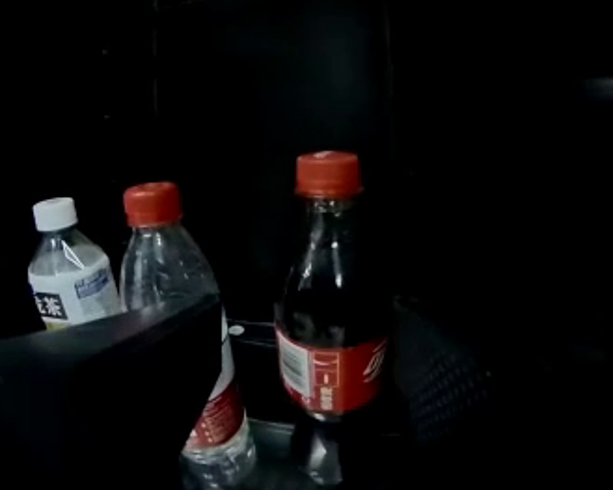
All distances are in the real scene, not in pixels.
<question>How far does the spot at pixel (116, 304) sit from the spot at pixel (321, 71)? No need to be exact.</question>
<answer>0.27 metres</answer>
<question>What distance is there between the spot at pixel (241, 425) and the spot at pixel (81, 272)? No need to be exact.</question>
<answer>0.16 metres</answer>
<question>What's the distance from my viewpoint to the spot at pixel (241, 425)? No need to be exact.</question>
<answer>0.21 metres</answer>
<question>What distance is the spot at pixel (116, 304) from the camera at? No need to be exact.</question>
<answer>0.19 metres</answer>
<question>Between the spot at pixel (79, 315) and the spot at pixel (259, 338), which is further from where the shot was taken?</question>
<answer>the spot at pixel (259, 338)</answer>
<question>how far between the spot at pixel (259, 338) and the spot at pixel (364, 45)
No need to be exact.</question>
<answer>0.35 metres</answer>
